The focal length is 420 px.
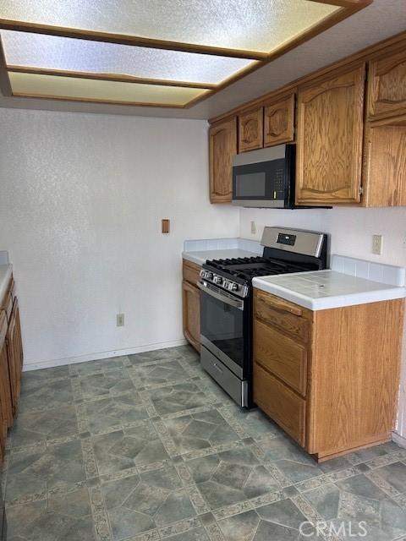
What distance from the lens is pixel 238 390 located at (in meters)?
2.77

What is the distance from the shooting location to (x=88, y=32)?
1.73 meters

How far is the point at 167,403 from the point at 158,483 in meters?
0.82

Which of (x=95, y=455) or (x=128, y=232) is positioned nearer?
(x=95, y=455)

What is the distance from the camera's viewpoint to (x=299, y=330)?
7.14 ft

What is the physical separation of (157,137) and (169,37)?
183 centimetres

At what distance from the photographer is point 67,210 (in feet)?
11.2

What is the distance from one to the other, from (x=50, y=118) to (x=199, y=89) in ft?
4.28

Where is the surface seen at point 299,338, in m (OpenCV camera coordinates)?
(0.50, 0.35, 2.18)

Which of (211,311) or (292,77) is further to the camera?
(211,311)

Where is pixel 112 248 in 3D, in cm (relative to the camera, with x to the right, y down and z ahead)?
(-78, -18, 362)

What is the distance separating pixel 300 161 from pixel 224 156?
3.64 feet

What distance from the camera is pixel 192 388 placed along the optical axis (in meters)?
3.13

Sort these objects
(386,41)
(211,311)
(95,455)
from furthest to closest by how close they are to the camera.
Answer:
(211,311)
(95,455)
(386,41)

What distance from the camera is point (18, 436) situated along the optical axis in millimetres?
2523

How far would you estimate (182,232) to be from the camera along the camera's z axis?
12.7 ft

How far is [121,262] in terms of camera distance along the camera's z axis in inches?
144

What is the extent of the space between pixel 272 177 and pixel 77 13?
5.10 feet

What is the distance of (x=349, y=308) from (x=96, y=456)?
158 cm

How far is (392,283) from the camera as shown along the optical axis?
2.30 meters

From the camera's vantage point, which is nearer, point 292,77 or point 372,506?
point 372,506

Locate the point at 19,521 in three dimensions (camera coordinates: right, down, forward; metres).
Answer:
(-0.80, 1.10, 1.85)

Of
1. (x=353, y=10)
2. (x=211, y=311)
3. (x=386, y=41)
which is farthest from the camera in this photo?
(x=211, y=311)
